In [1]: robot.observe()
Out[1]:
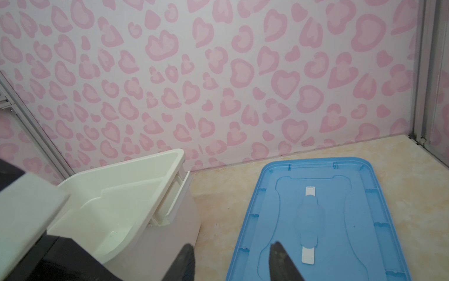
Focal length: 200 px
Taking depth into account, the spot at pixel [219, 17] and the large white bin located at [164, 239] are 474 millimetres apart.
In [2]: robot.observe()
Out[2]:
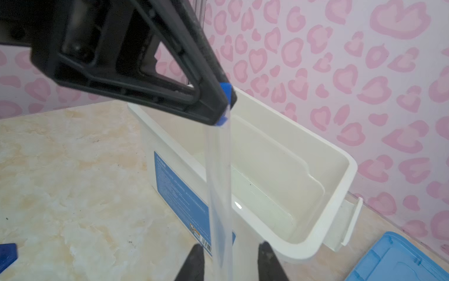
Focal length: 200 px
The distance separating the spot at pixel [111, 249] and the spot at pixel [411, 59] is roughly 648 millimetres.
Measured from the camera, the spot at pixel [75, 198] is 359 millimetres away.
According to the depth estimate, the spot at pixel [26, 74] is 527 millimetres from the camera.
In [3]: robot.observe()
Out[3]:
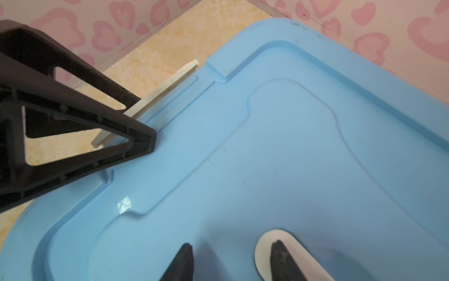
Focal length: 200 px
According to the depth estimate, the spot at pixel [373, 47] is 326 millimetres from the camera.
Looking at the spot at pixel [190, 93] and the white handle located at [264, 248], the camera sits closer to the white handle located at [264, 248].
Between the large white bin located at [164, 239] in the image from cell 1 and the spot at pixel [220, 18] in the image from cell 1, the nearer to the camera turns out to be the large white bin located at [164, 239] in the image from cell 1.
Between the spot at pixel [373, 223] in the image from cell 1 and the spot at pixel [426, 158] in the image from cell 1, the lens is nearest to the spot at pixel [373, 223] in the image from cell 1.
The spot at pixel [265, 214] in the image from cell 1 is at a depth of 411 millimetres.
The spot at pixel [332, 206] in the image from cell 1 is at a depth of 373 millimetres.
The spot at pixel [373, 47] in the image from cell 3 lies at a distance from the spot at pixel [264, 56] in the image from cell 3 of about 305 millimetres.
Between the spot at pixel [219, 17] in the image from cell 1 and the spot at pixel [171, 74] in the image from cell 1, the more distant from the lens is the spot at pixel [171, 74] in the image from cell 1.
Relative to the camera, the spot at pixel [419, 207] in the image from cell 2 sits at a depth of 446 millimetres.
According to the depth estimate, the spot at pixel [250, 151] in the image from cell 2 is 450 millimetres from the camera.
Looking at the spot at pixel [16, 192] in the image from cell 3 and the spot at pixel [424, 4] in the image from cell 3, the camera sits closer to the spot at pixel [16, 192] in the image from cell 3.
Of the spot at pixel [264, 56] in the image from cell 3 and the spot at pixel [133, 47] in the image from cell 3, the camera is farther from the spot at pixel [133, 47] in the image from cell 3.
